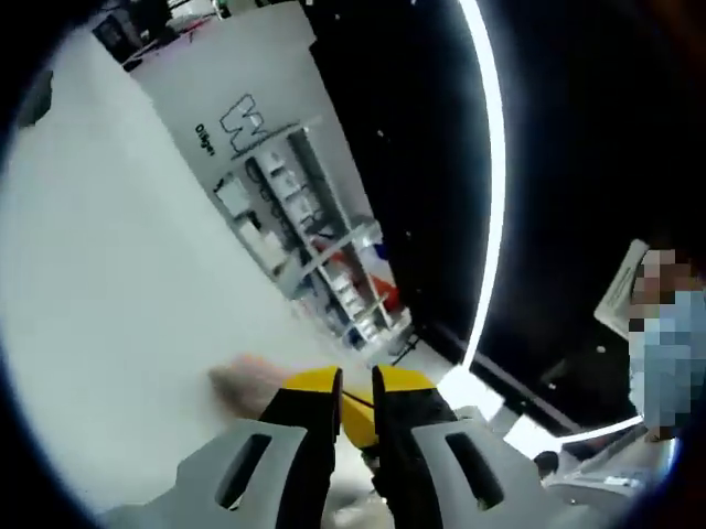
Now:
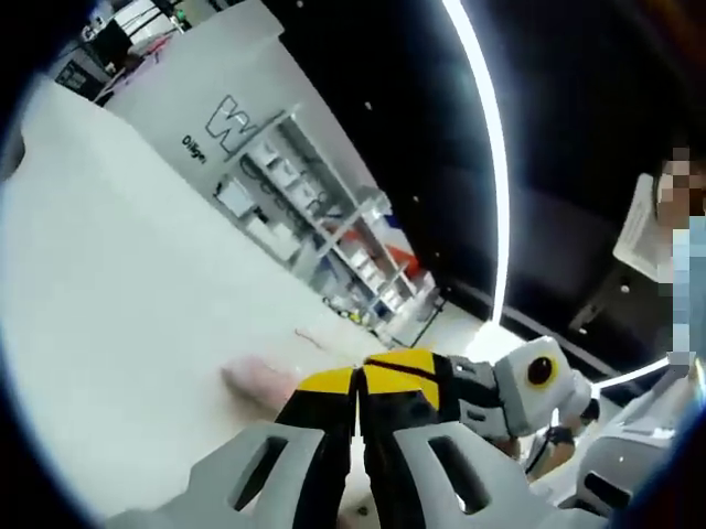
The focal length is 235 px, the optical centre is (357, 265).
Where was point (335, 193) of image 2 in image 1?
[331, 213]
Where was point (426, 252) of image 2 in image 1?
[408, 288]
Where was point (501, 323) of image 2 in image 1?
[471, 369]
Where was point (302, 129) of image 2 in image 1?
[312, 144]
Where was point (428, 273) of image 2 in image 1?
[406, 309]
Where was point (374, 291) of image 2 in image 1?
[350, 317]
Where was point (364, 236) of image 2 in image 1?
[351, 261]
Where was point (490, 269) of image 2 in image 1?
[469, 313]
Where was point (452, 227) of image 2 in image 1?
[439, 267]
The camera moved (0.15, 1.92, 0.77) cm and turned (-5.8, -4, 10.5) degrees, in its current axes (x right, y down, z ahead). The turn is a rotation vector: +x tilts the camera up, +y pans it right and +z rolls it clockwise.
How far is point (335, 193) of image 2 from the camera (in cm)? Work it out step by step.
Same point in image 1: (331, 213)
Lens distortion: small
Without the rotation = (331, 213) rotated by (5.8, 4, -10.5) degrees = (336, 192)
Disparity in x = 336 - 335 = 1 px, too small to triangulate
Depth ~ 333.3 cm
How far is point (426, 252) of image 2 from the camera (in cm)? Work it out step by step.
Same point in image 1: (408, 288)
Lens distortion: small
Without the rotation = (408, 288) rotated by (5.8, 4, -10.5) degrees = (426, 253)
Disparity in y = 253 - 252 = 1 px, too small to triangulate
Depth ~ 513.9 cm
